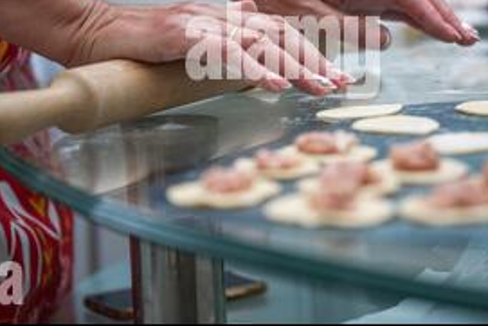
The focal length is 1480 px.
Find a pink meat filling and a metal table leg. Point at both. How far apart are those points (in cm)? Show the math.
Pink meat filling: at (461, 195), depth: about 91.6 cm
Metal table leg: at (175, 287), depth: about 99.8 cm
Offset across the image: about 19.5 cm
Depth offset = 99.8 - 91.6 = 8.2 cm
Total distance = sqrt(offset across the image^2 + depth offset^2) = sqrt(19.5^2 + 8.2^2) = 21.2 cm
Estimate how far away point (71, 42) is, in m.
1.174
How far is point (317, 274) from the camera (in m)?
0.818
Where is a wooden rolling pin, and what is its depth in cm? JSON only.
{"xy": [89, 99], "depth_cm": 107.4}
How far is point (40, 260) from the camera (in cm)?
143.6
